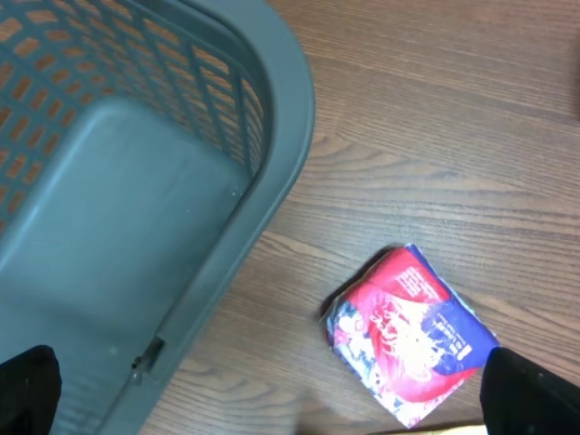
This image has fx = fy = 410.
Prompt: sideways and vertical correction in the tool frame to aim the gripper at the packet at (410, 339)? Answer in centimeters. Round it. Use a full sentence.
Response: To line the gripper up with the packet at (410, 339) in its own frame, it should move 14 centimetres to the right and 19 centimetres down.

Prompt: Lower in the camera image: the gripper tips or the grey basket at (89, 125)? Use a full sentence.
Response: The gripper tips are lower in the camera image.

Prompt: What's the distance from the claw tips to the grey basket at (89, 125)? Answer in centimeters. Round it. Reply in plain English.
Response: Straight-line range from the fingertips to the grey basket: 44 centimetres.

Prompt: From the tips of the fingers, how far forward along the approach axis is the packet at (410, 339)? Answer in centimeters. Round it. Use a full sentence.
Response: In the pointing direction, the distance still to close between the jaws and the packet at (410, 339) is 22 centimetres.

